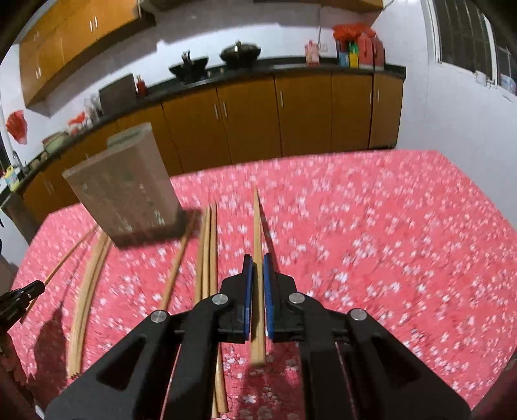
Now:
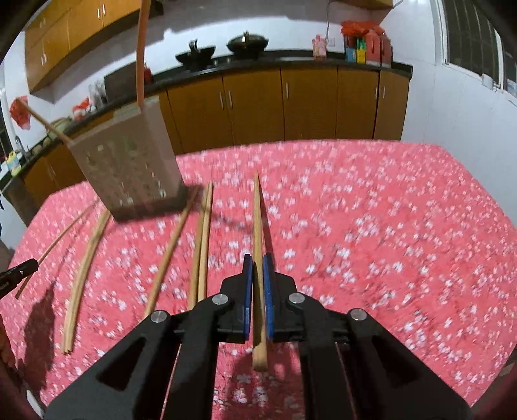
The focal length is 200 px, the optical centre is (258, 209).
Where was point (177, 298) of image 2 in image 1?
hidden
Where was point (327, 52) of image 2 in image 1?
[320, 58]
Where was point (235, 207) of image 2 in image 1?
[233, 232]
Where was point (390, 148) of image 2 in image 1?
[387, 158]
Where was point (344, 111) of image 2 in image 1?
[340, 117]
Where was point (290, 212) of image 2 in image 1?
[288, 236]
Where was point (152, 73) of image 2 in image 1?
[147, 85]
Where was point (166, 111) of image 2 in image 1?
[162, 125]
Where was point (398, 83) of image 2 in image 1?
[392, 85]
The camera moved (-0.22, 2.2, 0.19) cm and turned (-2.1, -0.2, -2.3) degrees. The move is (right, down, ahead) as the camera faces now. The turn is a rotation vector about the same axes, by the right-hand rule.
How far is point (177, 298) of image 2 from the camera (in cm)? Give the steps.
In image 1: hidden, so can't triangulate
Depth ≈ 16.3 cm
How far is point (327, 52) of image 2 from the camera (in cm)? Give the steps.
In image 1: (320, 58)
Lens distortion: too large to triangulate
Depth ≈ 135.2 cm
